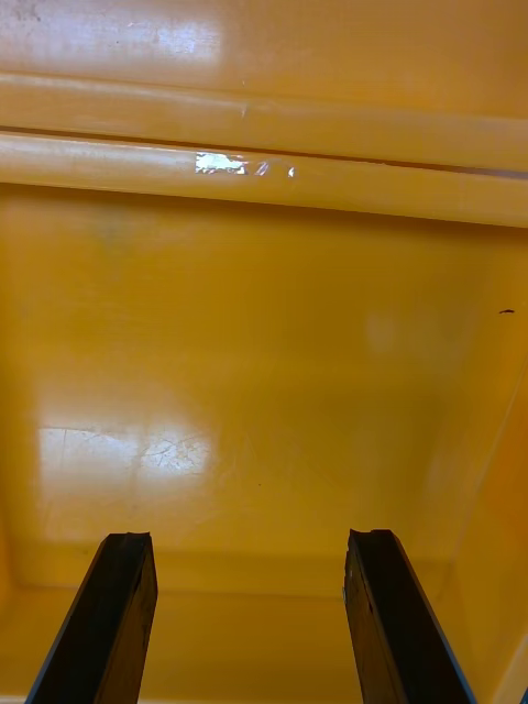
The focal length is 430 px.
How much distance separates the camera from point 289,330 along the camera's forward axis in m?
0.225

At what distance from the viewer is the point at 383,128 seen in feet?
0.429

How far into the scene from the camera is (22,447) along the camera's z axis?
0.822ft

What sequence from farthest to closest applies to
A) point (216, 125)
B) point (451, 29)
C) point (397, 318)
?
point (397, 318)
point (451, 29)
point (216, 125)

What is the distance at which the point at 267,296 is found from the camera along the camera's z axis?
0.716 ft

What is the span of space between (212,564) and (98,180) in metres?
0.254

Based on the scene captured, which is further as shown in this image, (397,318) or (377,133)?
(397,318)

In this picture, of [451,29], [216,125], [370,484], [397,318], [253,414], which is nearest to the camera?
[216,125]

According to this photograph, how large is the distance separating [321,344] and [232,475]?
98 millimetres

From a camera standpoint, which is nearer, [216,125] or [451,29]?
[216,125]

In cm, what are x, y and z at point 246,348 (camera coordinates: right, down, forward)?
(-0.3, 0.4, 22.9)

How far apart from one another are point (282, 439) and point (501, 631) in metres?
0.171

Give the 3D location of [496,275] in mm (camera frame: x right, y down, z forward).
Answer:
(123, -33, 216)

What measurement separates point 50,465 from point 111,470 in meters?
0.036

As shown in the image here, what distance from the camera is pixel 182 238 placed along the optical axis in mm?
206

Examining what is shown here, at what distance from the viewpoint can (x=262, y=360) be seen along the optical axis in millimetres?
232

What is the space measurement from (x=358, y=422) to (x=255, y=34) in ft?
0.645

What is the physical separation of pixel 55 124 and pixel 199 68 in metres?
0.079

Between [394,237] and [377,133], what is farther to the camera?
[394,237]

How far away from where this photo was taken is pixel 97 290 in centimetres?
21.5

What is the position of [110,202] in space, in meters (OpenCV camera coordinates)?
(-0.066, -0.064, 0.199)

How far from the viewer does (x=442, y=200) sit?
14.0 centimetres

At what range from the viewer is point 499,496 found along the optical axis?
0.257 meters
